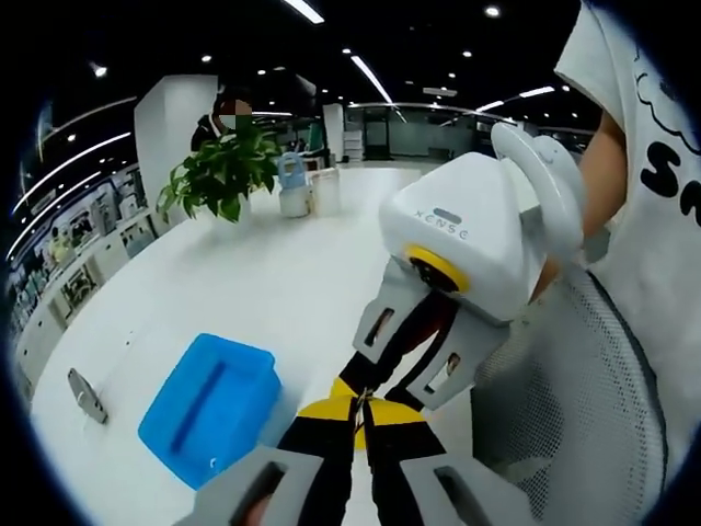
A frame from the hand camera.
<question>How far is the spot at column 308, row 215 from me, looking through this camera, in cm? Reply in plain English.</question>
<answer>From the viewpoint of this photo, the spot at column 308, row 215 is 69.2 centimeters away.</answer>
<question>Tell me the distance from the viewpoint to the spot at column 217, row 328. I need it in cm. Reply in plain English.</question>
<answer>The range from the camera to the spot at column 217, row 328 is 31.2 centimeters.</answer>
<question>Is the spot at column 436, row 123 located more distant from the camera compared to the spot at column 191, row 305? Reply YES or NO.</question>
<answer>YES</answer>
